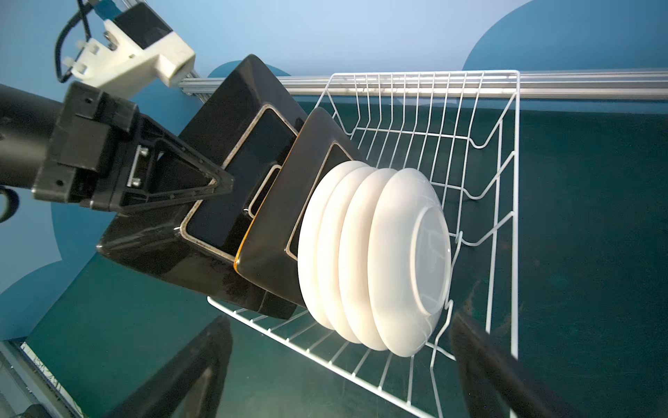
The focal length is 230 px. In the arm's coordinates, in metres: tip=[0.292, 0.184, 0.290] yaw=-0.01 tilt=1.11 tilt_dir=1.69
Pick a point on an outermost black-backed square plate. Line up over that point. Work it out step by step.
Outermost black-backed square plate: pixel (232, 101)
Going straight down, the gripper lands at: (377, 352)
Offset right in the picture ~ -0.099 m
Offset up in the picture ~ 0.180 m
Picture right, in the arm's axes = (cos(yaw), sin(yaw)) = (cos(-0.01), sin(-0.01)) = (1.000, -0.010)
Picture up, in the arm's axes = (-sin(yaw), cos(yaw)) = (0.010, 1.000)
Move = offset right * picture right + offset up * picture up = -0.099 * (1.000, -0.010) + 0.180 * (0.010, 1.000) = (-0.097, 0.181) m
Goal = tip + move = (0.292, 0.184) + (-0.097, 0.181) = (0.195, 0.365) m
Distance to move = sqrt((-0.097)**2 + 0.181**2) = 0.205 m
Lined up before moving (within 0.02 m)? 0.205 >= 0.02, so no
